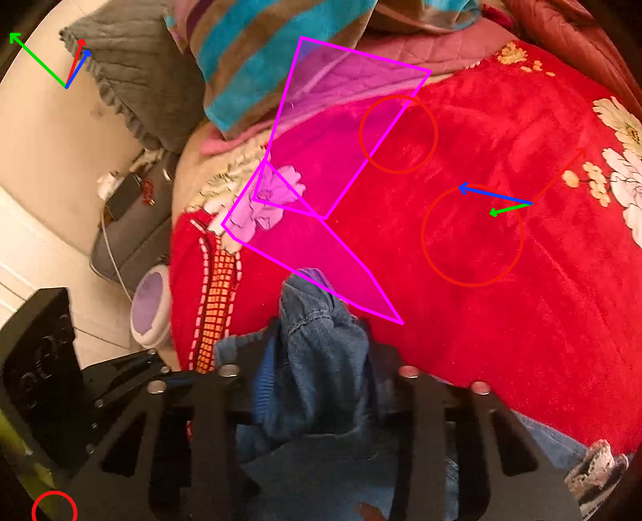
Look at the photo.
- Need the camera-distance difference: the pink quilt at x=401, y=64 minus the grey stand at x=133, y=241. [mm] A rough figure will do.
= -291
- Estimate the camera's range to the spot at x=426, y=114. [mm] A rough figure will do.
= 189
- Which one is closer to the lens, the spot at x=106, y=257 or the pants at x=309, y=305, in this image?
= pants at x=309, y=305
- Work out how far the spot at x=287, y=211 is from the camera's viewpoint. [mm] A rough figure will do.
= 195
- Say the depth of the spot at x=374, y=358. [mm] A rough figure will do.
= 86
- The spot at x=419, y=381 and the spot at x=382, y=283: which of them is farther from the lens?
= spot at x=382, y=283
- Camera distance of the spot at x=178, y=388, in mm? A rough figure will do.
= 71
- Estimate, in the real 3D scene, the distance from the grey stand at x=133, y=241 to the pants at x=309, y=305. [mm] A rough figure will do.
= 710
